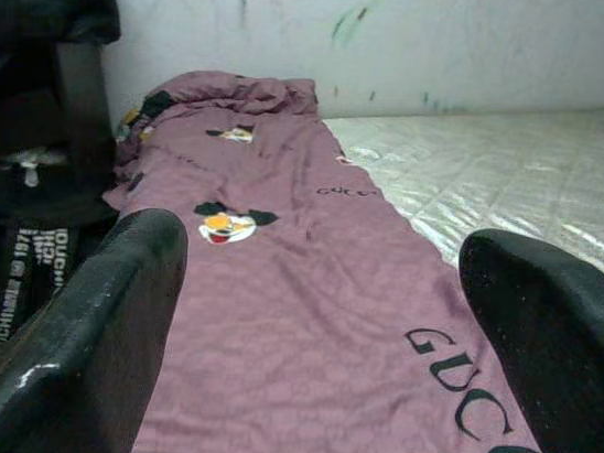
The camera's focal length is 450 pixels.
estimated 3D distance, pixel (x=416, y=180) to pixel (x=573, y=319):
86.6 cm
depth of pixel (x=421, y=294):
49.7 cm
z offset pixel (x=457, y=378) from pixel (x=573, y=319):
31.3 cm
pixel (x=308, y=398) camera distance:
36.7 cm
